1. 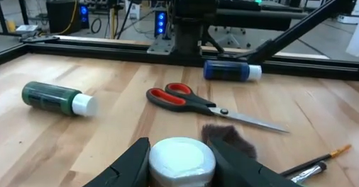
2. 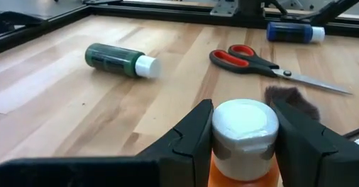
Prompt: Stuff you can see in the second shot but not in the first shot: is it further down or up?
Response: Down.

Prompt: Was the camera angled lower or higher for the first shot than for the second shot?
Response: Higher.

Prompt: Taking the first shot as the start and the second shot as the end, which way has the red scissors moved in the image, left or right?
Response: Right.

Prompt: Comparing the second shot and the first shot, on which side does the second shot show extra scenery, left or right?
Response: Left.

